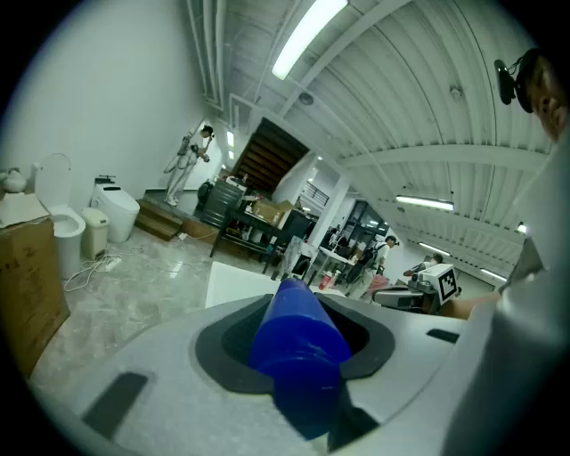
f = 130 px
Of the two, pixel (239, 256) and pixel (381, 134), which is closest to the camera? pixel (381, 134)
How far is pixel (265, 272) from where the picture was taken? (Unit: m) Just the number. 2.40
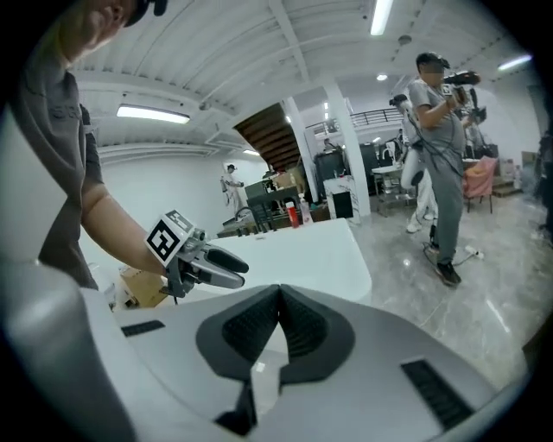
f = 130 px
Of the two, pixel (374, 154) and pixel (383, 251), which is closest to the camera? pixel (383, 251)
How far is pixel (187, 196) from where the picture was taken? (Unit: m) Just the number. 2.81
